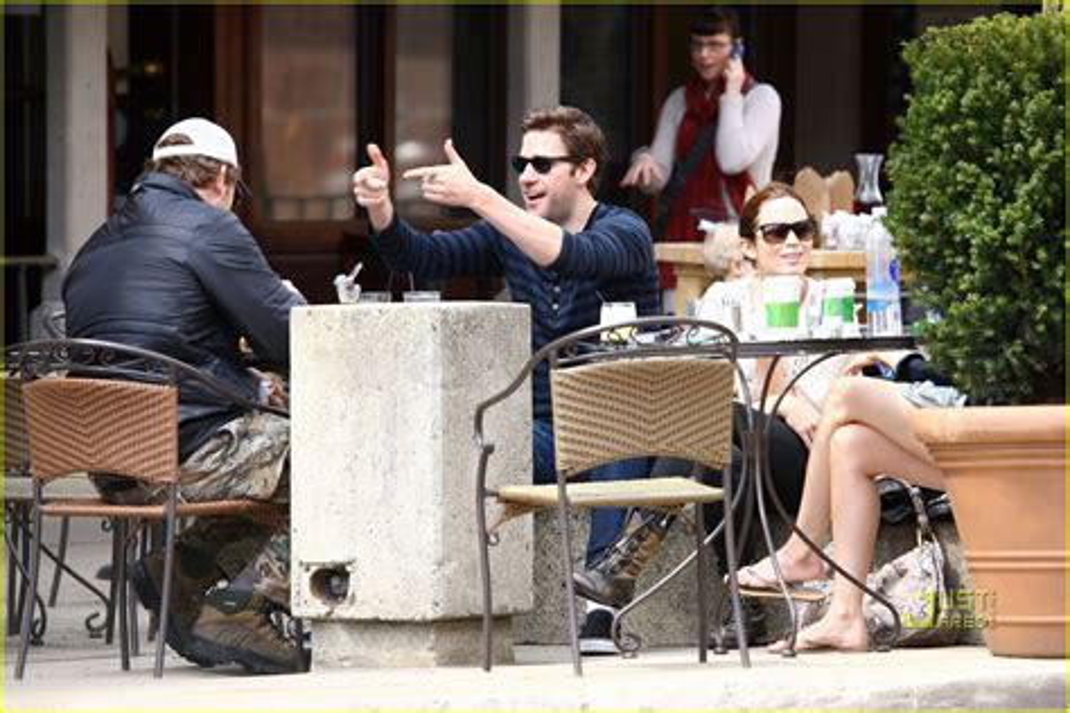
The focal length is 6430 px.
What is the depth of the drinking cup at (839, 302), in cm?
1839.1
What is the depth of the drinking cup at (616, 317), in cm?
1795.3
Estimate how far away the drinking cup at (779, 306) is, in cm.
1807.8
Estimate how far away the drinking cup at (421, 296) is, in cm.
1760.9
